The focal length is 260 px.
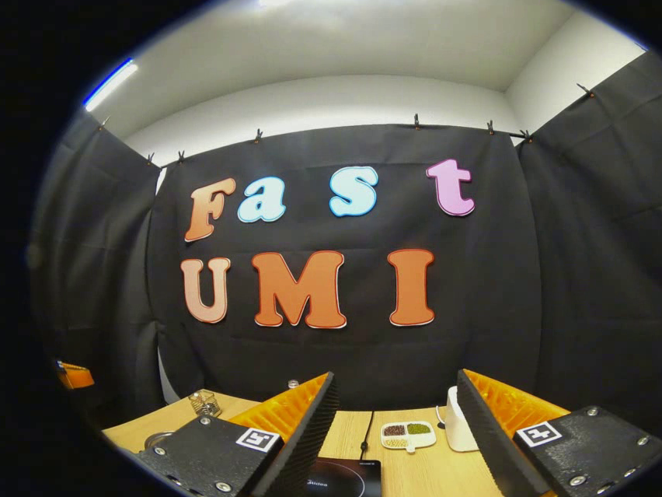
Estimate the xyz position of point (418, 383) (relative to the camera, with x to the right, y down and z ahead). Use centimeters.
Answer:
(28.5, 54.4, 72.7)

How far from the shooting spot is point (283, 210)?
96.8 centimetres

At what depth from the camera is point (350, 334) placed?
814 millimetres

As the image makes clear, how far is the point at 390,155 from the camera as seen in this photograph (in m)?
0.96

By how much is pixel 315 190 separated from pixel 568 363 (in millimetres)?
1240

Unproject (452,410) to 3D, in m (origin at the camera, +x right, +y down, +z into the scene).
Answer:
(0.253, 0.424, 0.407)

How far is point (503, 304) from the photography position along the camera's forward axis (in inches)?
28.51

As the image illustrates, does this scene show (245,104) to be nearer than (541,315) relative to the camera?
No

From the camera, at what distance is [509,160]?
33.84 inches

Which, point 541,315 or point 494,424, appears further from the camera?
point 541,315

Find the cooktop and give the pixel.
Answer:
[343,493]

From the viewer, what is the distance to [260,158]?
1.06 m

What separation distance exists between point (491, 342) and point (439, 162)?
33.24 inches

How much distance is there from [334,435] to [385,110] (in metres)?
2.17

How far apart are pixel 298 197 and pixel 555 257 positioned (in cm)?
105.0

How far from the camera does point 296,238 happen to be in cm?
92.7

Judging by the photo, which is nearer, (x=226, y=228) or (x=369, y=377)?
(x=369, y=377)

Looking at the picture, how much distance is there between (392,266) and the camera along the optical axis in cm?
83.8
